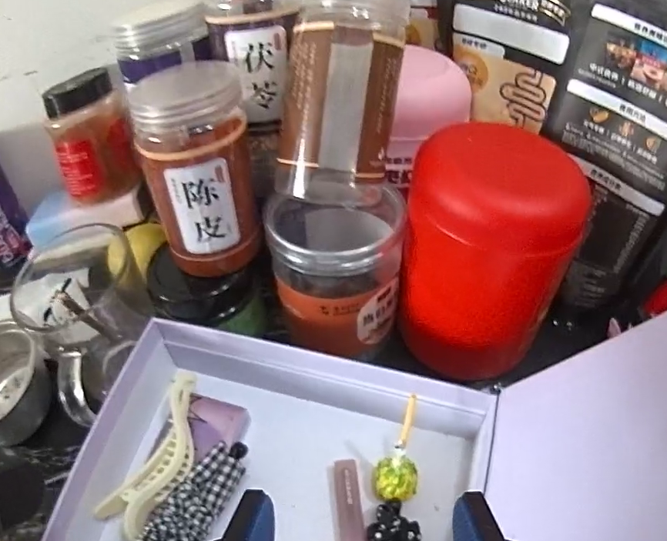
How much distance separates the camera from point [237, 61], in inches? 9.7
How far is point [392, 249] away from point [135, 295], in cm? 15.4
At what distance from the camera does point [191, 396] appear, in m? 0.294
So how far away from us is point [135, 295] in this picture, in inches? 10.7
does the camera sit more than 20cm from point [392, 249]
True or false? True
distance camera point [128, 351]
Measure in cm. 27.7
